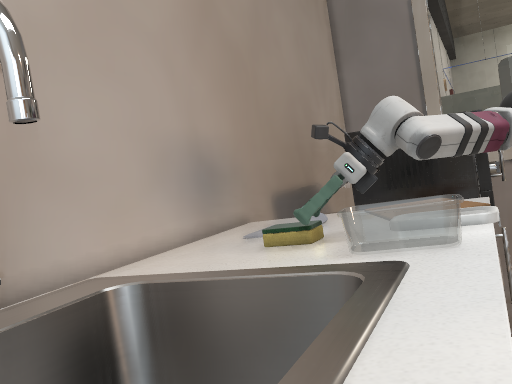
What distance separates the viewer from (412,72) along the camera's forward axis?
227.5cm

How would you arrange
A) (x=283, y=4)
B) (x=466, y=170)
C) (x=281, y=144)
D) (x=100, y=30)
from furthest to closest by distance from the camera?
(x=283, y=4), (x=281, y=144), (x=466, y=170), (x=100, y=30)

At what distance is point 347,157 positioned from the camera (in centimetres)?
74.3

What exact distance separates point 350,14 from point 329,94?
1.541ft

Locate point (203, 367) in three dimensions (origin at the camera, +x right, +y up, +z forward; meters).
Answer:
(-0.071, -0.237, 0.627)

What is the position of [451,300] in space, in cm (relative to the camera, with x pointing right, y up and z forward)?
(16.2, -9.0, 38.4)

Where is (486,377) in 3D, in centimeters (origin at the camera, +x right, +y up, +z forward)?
(12.4, -10.0, 25.0)

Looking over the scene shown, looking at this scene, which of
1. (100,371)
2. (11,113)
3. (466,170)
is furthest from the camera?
(466,170)

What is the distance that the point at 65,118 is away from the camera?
79.1 centimetres

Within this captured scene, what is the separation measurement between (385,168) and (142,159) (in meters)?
0.67

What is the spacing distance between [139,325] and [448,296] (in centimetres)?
44.1

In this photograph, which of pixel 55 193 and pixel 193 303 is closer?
pixel 193 303

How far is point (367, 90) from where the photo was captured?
2377mm

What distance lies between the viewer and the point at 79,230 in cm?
78.7

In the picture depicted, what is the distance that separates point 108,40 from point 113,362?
60.3 centimetres

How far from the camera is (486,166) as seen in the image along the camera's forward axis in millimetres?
1171

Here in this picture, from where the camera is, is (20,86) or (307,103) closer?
(20,86)

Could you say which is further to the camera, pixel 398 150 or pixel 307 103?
pixel 307 103

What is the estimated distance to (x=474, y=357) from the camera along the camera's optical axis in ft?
0.90

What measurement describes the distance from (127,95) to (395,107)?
1.728 ft

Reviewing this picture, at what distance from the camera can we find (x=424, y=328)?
1.090 ft

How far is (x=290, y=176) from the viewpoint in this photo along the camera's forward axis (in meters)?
1.67

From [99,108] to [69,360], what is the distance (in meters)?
0.47
